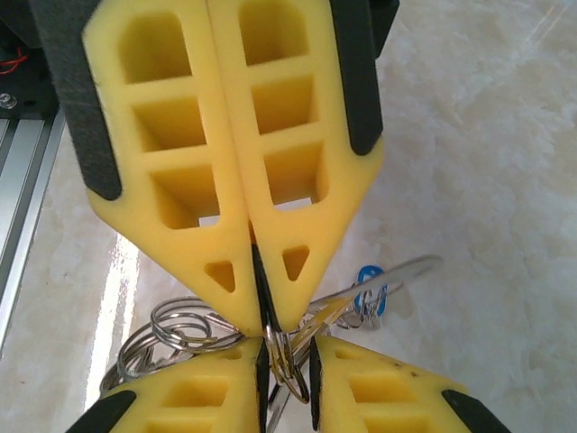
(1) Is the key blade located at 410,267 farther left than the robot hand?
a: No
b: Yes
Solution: a
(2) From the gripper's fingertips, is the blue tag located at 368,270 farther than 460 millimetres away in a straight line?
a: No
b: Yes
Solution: a
